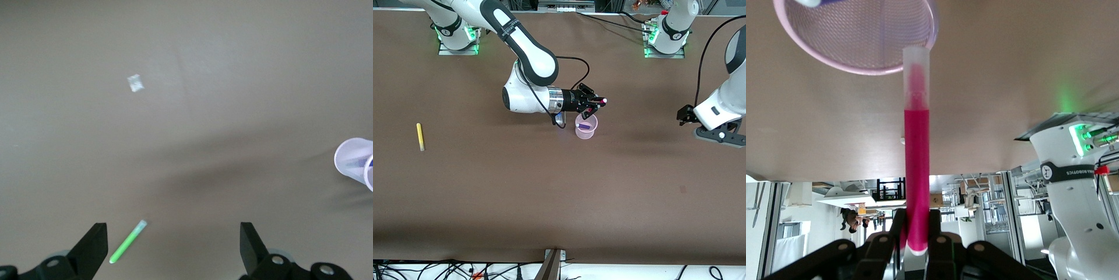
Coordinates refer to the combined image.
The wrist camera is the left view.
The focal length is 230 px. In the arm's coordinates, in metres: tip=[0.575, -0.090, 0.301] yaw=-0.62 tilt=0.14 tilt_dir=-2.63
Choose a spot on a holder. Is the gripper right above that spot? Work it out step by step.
Holder: at (355, 162)
Where the gripper would land: (192, 140)
Gap right in the picture ≈ 0.300 m
Gap up in the picture ≈ -0.034 m
Picture right, in the arm's axes = (cos(yaw), sin(yaw)) = (cos(-0.62), sin(-0.62)) = (0.814, -0.581)
Picture up, in the arm's axes = (-sin(yaw), cos(yaw)) = (0.581, 0.814)
Move = gap right · picture right + gap up · picture up = 0.300 · (0.814, -0.581) + (-0.034) · (0.581, 0.814) = (0.224, -0.202) m
New position = tip + move = (0.575, -0.090) + (0.224, -0.202) = (0.799, -0.292) m
Length of the move = √(0.224² + (-0.202)²) = 0.302 m
Lined up (within 0.02 m)? 0.302 ≥ 0.02, so no
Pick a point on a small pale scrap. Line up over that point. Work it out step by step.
Small pale scrap: at (134, 82)
Where the gripper would land: (192, 140)
Gap right in the picture ≈ -0.112 m
Gap up in the picture ≈ 0.119 m
Picture right, in the arm's axes = (cos(yaw), sin(yaw)) = (cos(-0.62), sin(-0.62)) = (0.814, -0.581)
Picture up, in the arm's axes = (-sin(yaw), cos(yaw)) = (0.581, 0.814)
Move = gap right · picture right + gap up · picture up = -0.112 · (0.814, -0.581) + 0.119 · (0.581, 0.814) = (-0.022, 0.162) m
New position = tip + move = (0.575, -0.090) + (-0.022, 0.162) = (0.553, 0.072) m
Length of the move = √((-0.022)² + 0.162²) = 0.163 m
Already lined up (within 0.02 m)? 0.163 ≥ 0.02, so no
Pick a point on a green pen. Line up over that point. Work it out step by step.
Green pen: at (127, 242)
Where the gripper would land: (192, 140)
Gap right in the picture ≈ -0.156 m
Gap up in the picture ≈ -0.239 m
Picture right, in the arm's axes = (cos(yaw), sin(yaw)) = (cos(-0.62), sin(-0.62)) = (0.814, -0.581)
Picture up, in the arm's axes = (-sin(yaw), cos(yaw)) = (0.581, 0.814)
Move = gap right · picture right + gap up · picture up = -0.156 · (0.814, -0.581) + (-0.239) · (0.581, 0.814) = (-0.266, -0.104) m
New position = tip + move = (0.575, -0.090) + (-0.266, -0.104) = (0.309, -0.194) m
Length of the move = √((-0.266)² + (-0.104)²) = 0.286 m
Already lined up (within 0.02 m)? 0.286 ≥ 0.02, so no
